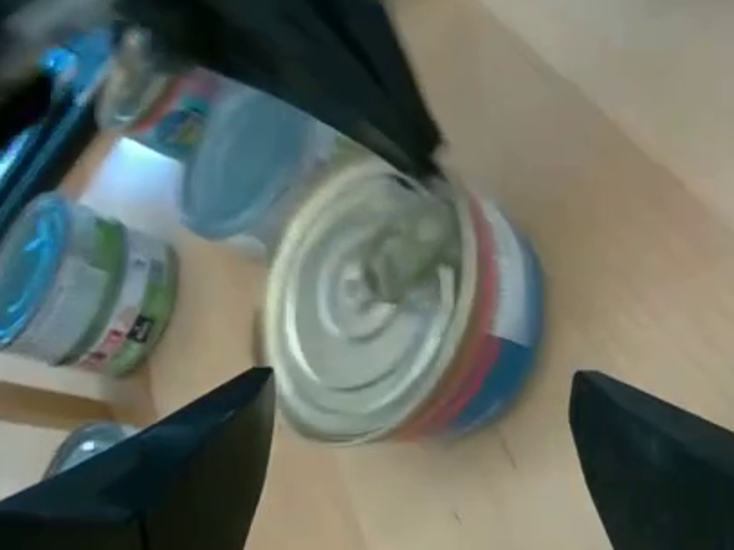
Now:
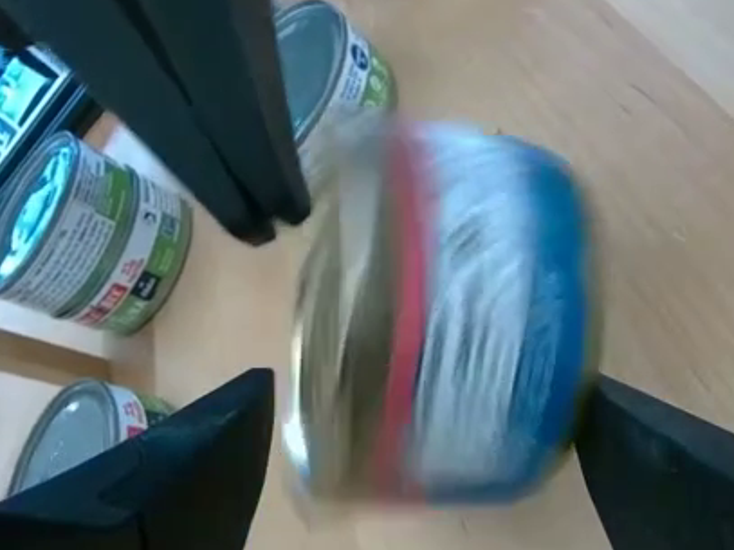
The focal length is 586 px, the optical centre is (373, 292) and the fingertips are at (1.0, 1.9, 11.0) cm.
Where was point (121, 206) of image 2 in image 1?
[113, 258]
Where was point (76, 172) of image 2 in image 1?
[69, 230]
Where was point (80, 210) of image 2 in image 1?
[75, 265]
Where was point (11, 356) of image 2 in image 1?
[6, 404]
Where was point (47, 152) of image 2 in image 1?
[34, 211]
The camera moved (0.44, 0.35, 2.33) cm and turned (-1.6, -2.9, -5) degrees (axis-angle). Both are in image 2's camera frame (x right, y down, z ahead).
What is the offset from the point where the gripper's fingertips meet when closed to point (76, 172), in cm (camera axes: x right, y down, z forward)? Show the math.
In image 1: (69, 230)
Lens distortion: small
With the camera's turn undone = (69, 230) rotated by (1.6, 2.9, 5) degrees = (112, 191)
Shift in x = 112 - 76 = 36 px
Pixels from centre = 112 - 373 = -261 px
Depth = (focal length × move right - pixels from centre × move ahead) / shift = (586 × 0.44 - (-261) × 2.33) / 36 = (257.84 - (-608.13)) / 36 = 865.97 / 36 = 24.1 cm
Right of the camera = (x - centre x) × depth / focal length = (76 - 373) × 24.1 / 586 = -12.2 cm
Down from the camera = (y - centre y) × depth / focal length = (172 - 292) × 24.1 / 586 = -4.9 cm
From the fingertips = (right, down, depth) - fingertips = (-12.2, -4.9, 24.1) - (1.0, 1.9, 11.0) = (-13.2, -6.8, 13.1) cm
Is that point where the fingertips would close? no
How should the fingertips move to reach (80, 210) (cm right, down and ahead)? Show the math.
In image 1: (75, 265)
Lens distortion: small
With the camera's turn undone = (75, 265) rotated by (1.6, 2.9, 5) degrees = (115, 225)
Shift in x = 115 - 80 = 35 px
Pixels from centre = 115 - 373 = -258 px
Depth = (focal length × move right - pixels from centre × move ahead) / shift = (586 × 0.44 - (-258) × 2.33) / 35 = (257.84 - (-601.14)) / 35 = 858.98 / 35 = 24.5 cm
Right of the camera = (x - centre x) × depth / focal length = (80 - 373) × 24.5 / 586 = -12.2 cm
Down from the camera = (y - centre y) × depth / focal length = (210 - 292) × 24.5 / 586 = -3.4 cm
From the fingertips = (right, down, depth) - fingertips = (-12.2, -3.4, 24.5) - (1.0, 1.9, 11.0) = (-13.2, -5.3, 13.5) cm
Is that point where the fingertips would close? no
